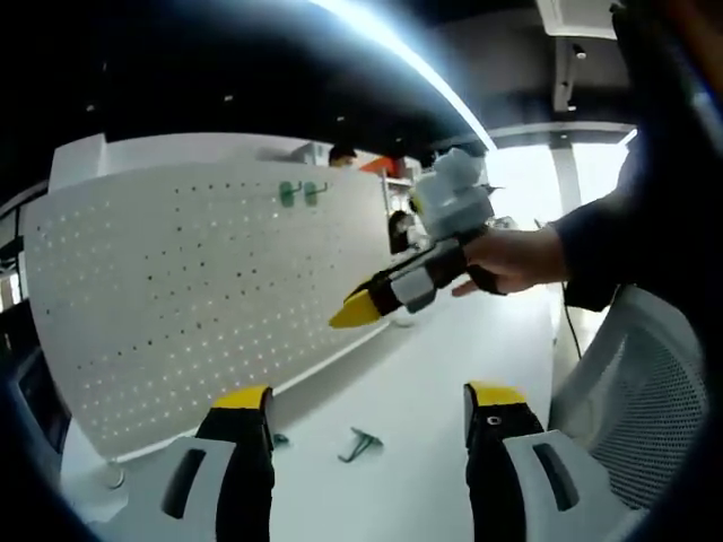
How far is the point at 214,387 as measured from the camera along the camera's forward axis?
266 mm

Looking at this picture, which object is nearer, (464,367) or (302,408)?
(302,408)

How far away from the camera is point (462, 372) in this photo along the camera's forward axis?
342 millimetres

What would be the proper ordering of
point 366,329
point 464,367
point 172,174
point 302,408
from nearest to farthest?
point 172,174 → point 302,408 → point 464,367 → point 366,329

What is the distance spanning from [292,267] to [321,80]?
2814 millimetres

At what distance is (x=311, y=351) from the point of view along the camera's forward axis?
16.02 inches

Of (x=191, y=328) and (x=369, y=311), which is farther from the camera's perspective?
(x=191, y=328)

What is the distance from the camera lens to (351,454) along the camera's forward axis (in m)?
0.218

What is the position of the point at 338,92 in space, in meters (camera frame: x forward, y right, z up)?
(2.341, -0.335, 2.294)

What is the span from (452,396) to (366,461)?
15.1 centimetres

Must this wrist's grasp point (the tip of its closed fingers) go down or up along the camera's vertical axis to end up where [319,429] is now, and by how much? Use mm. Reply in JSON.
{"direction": "down", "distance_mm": 150}

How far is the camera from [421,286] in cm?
20.1

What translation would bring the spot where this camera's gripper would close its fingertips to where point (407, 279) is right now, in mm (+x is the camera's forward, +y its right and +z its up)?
(78, 38, 47)

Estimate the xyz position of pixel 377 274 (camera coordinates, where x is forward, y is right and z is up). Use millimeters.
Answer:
(258, 14, 1)

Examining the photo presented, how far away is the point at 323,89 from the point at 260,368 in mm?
3075

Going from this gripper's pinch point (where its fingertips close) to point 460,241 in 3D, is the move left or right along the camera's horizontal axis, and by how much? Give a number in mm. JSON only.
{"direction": "right", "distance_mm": 84}

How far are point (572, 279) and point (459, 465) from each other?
0.716ft

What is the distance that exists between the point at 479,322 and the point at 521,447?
0.511 m

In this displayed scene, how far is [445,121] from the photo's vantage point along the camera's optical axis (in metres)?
3.518

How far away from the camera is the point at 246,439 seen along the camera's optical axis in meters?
0.061

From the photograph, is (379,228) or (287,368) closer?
(287,368)

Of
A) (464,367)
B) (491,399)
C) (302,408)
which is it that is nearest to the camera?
(491,399)

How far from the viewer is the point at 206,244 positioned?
0.266 meters

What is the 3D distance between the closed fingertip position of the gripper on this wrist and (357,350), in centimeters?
36.9

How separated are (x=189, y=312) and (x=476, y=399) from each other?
0.320m

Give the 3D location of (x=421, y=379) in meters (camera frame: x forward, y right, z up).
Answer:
(0.346, 0.089, -0.164)

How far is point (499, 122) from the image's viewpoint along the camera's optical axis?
3373 mm
